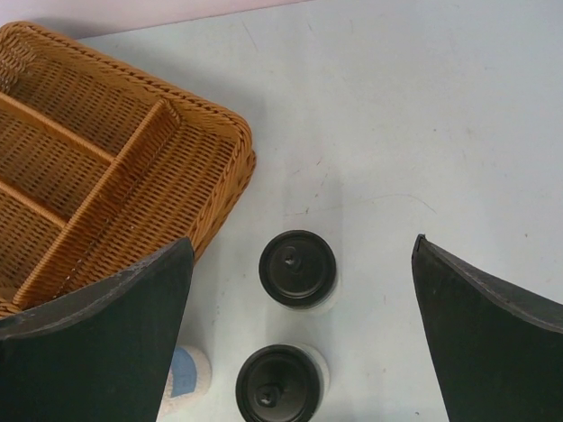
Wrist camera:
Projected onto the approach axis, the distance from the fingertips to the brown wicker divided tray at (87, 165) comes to twenty-six centimetres.
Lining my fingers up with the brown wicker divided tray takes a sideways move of twenty-seven centimetres to the left.
